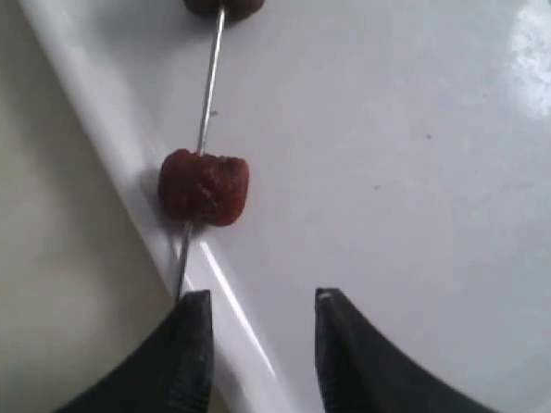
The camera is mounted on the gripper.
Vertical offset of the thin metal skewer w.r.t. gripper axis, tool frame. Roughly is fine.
6 cm up
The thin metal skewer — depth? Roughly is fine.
roughly 16 cm
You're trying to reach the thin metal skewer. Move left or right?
left
